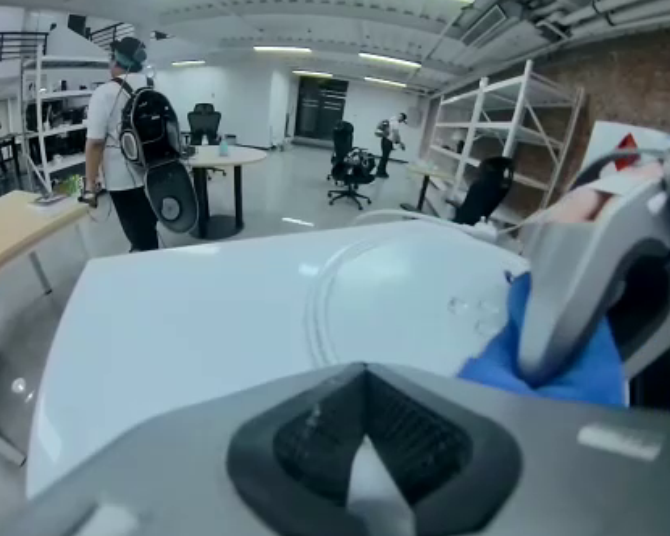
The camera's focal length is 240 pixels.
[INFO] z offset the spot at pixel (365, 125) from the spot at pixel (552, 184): 10.0 ft.
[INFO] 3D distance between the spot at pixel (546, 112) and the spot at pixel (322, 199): 9.4 ft.
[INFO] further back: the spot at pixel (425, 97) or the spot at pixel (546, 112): The spot at pixel (425, 97).
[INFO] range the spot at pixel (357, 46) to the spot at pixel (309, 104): 5.1 ft.
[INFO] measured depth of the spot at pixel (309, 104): 14.7 ft.
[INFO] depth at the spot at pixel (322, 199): 10.3 ft.
